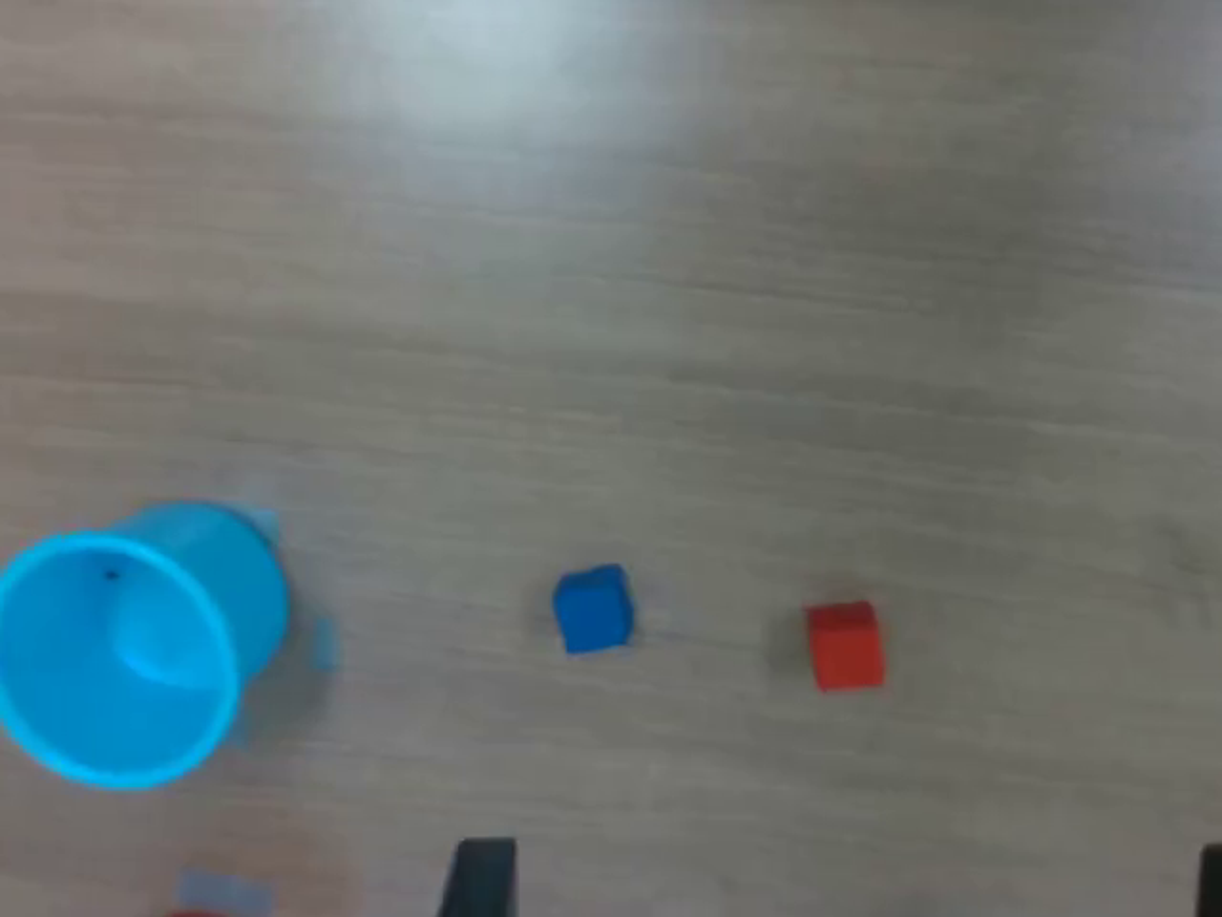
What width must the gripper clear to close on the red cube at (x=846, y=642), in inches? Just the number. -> 1.1
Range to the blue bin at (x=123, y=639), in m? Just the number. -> 0.499
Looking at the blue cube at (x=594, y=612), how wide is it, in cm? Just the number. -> 3.4
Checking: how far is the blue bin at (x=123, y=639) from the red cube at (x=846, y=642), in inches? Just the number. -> 11.9
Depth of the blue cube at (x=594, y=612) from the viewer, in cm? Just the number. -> 45.6
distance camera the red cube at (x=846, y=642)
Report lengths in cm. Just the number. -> 44.8
